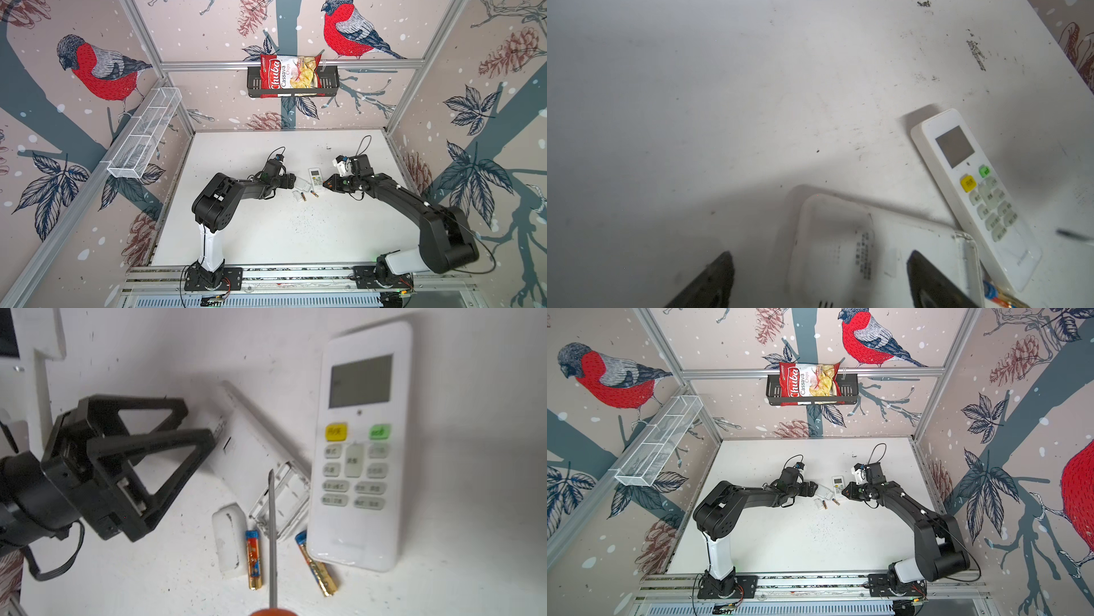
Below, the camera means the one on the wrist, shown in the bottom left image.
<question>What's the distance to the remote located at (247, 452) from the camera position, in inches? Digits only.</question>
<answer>8.2</answer>
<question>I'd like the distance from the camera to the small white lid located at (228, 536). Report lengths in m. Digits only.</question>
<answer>0.225</answer>
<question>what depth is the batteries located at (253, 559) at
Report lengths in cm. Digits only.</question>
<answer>21.2</answer>
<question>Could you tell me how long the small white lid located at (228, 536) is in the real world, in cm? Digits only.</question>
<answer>5.5</answer>
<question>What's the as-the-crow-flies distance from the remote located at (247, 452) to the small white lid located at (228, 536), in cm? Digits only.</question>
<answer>6.6</answer>
